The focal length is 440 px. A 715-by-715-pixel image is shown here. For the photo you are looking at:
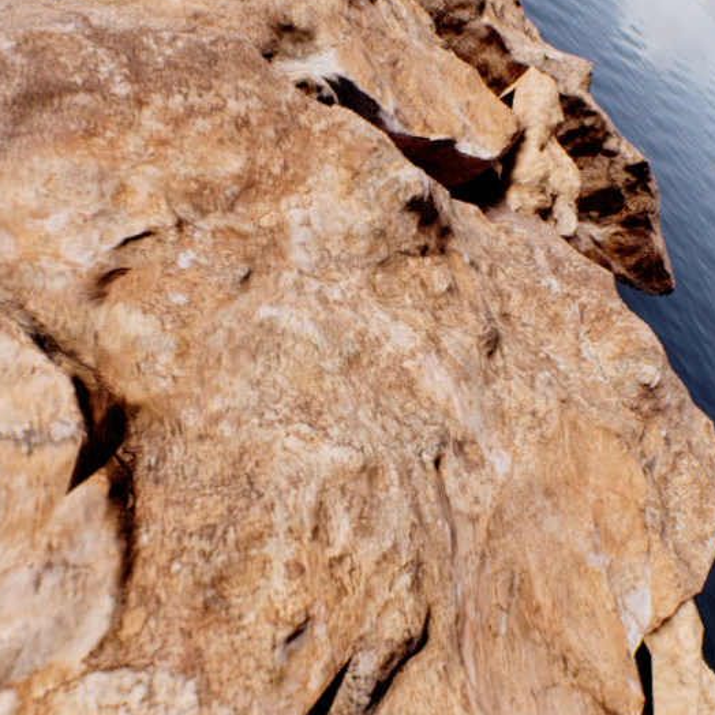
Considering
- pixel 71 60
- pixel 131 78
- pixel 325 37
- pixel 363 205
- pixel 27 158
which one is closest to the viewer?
pixel 27 158

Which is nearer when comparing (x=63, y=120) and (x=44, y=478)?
(x=44, y=478)

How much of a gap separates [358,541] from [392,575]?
155 cm

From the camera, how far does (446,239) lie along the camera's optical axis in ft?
84.0

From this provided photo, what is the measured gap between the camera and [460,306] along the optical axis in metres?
24.0

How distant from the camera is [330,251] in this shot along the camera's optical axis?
2079cm

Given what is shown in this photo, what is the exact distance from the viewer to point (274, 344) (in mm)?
16877

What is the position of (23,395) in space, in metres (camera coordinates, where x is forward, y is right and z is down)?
(11.40, -8.61, 0.94)

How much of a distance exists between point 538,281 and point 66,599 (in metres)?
29.7

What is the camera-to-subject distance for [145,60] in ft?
57.2

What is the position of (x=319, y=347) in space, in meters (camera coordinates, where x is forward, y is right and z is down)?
(17.64, -1.51, -0.45)

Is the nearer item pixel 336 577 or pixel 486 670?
pixel 336 577

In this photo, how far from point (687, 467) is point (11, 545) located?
146ft

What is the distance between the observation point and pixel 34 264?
45.2ft

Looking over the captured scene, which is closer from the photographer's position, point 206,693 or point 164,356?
point 206,693

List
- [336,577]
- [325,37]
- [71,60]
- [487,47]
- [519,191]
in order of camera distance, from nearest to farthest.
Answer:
[336,577], [71,60], [325,37], [519,191], [487,47]

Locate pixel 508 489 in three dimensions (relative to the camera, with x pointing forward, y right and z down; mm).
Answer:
(19371, 6579, 5692)

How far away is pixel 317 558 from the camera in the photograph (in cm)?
1282

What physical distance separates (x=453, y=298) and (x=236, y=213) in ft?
40.0

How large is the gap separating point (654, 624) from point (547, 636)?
19294 millimetres

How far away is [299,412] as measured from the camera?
15.2 m

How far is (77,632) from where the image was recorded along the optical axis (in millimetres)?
10677

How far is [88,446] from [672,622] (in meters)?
38.9
